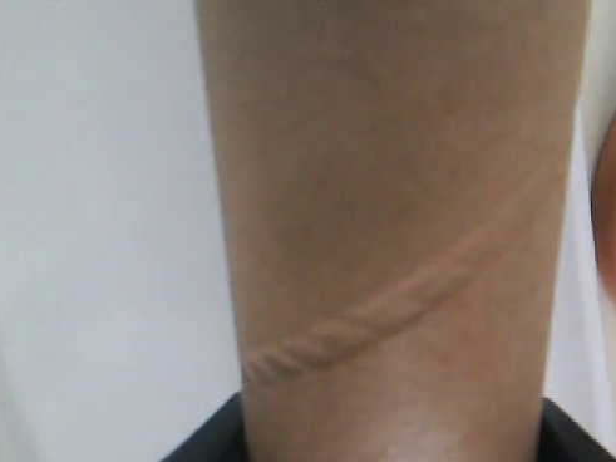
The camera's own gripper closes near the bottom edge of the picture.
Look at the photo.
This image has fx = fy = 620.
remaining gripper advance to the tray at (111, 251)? Roughly 70 mm.
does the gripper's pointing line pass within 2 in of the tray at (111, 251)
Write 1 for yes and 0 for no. 0
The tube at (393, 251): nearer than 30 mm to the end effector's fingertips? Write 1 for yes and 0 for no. 0
